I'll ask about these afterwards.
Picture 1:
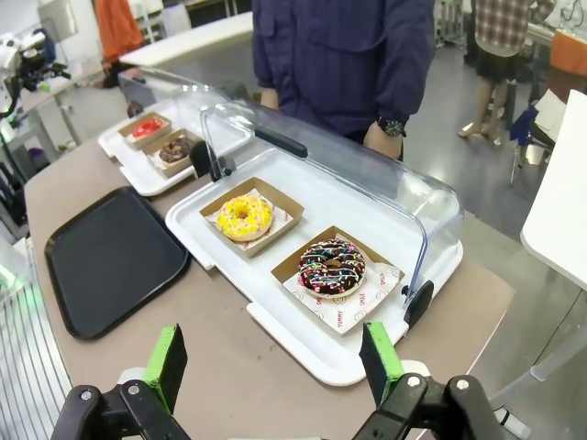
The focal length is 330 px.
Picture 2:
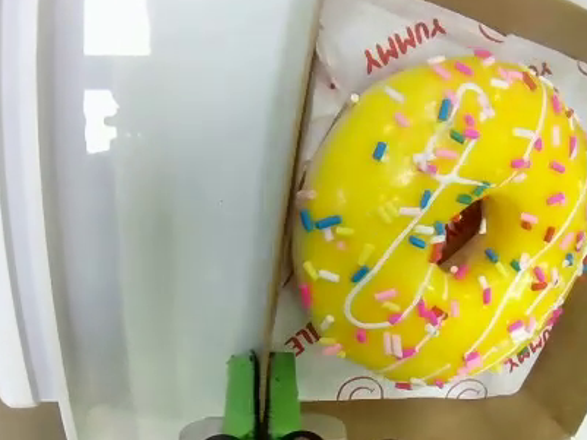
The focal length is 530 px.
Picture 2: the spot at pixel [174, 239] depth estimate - 14.1 cm.
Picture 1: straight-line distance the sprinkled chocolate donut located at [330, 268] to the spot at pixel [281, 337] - 12.2 cm.
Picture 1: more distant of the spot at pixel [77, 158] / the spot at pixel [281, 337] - The spot at pixel [77, 158].
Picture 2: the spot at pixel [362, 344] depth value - 13.1 cm.
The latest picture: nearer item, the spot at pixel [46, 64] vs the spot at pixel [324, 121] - The spot at pixel [46, 64].
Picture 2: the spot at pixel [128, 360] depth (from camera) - 14.6 cm.
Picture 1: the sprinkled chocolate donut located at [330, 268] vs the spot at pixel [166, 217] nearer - The sprinkled chocolate donut located at [330, 268].
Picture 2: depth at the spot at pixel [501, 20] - 14.0 cm.
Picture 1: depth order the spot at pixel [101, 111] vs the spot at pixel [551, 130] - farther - The spot at pixel [101, 111].
